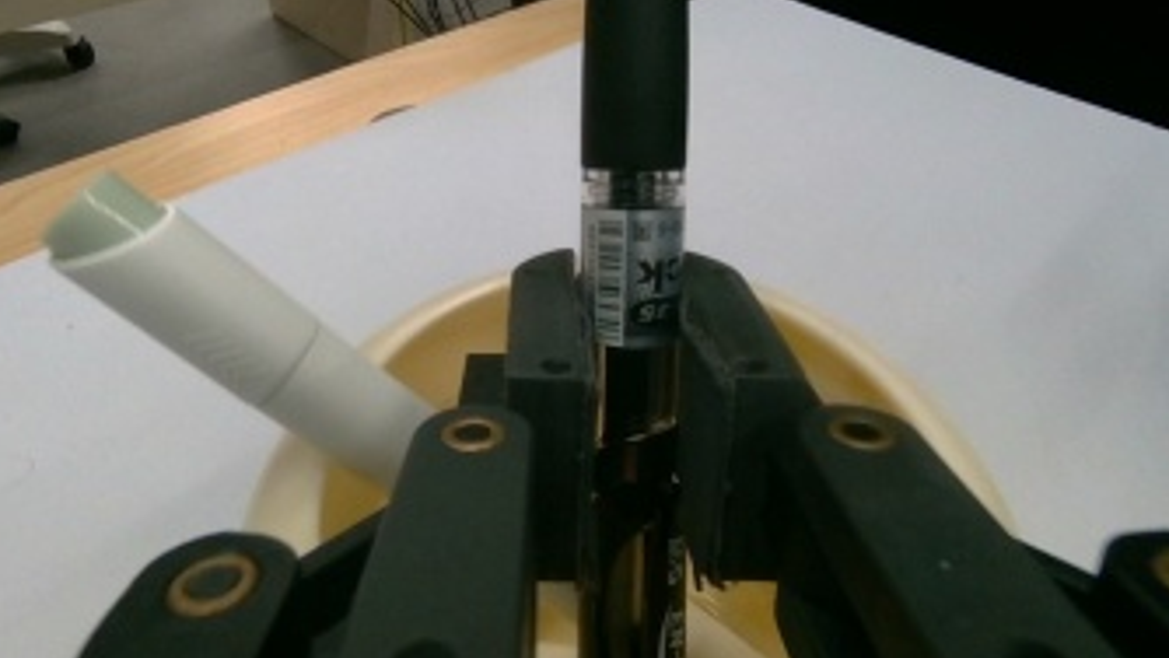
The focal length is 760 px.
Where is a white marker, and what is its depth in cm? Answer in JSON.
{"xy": [208, 313], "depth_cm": 8.0}
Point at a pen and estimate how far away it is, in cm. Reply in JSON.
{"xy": [635, 64], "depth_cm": 8.3}
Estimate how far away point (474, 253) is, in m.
0.284
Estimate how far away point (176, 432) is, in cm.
22.0
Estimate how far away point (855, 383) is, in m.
0.110
